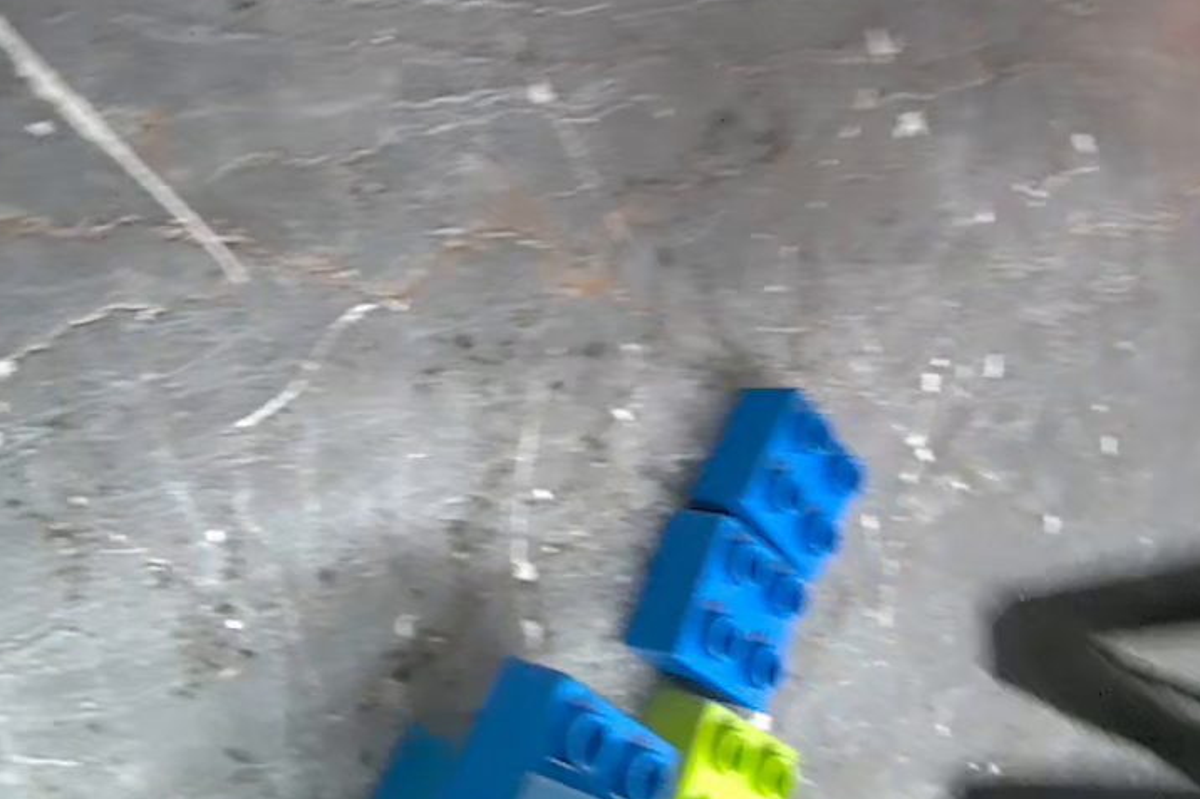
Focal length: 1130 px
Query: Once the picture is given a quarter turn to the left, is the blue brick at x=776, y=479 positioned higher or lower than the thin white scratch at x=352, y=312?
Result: higher
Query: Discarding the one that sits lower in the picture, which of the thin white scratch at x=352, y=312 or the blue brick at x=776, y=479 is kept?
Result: the thin white scratch
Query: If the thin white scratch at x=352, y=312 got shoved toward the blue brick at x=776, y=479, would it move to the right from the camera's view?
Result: yes
